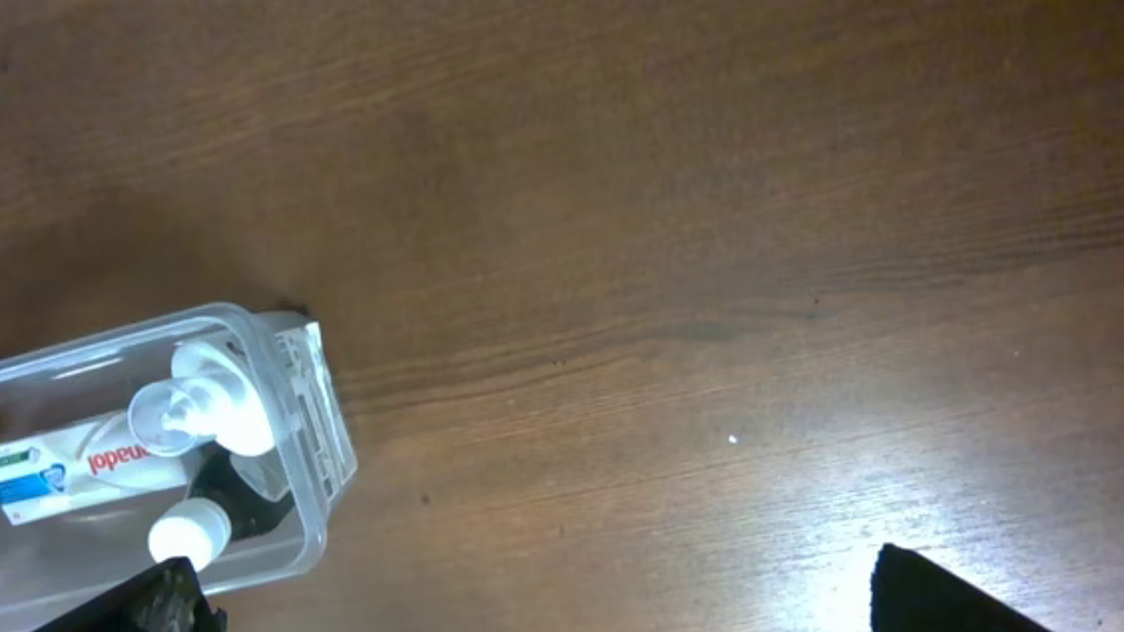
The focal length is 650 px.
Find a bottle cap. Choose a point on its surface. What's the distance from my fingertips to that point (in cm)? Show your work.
Where the fingertips would meet: pixel (511, 594), depth ≈ 9.5 cm
Bottle cap: pixel (192, 529), depth ≈ 28.7 cm
Ahead = object depth - fingertip depth = 28.7 - 9.5 = 19.2 cm
Right of the fingertips ≈ -14.3 cm
Down from the fingertips ≈ 4.2 cm
Distance = √(ahead² + right² + down²) = √(19.2² + (-14.3)² + 4.2²) = 24.3 cm
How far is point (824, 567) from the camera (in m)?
0.387
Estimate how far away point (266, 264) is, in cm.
38.5
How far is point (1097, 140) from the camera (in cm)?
33.9
